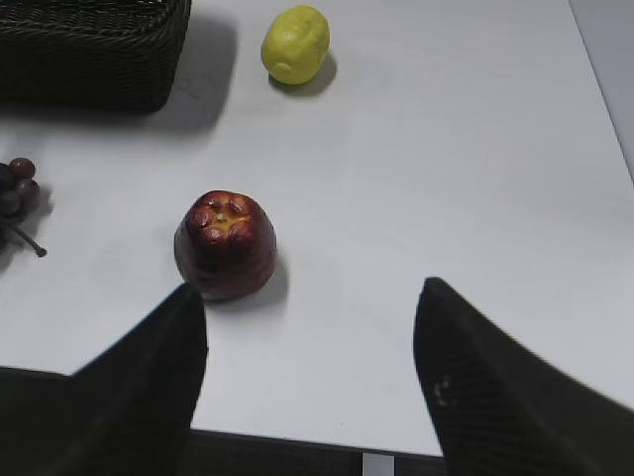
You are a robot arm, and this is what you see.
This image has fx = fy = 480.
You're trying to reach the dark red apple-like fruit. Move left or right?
left

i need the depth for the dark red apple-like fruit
approximately 12.7 in

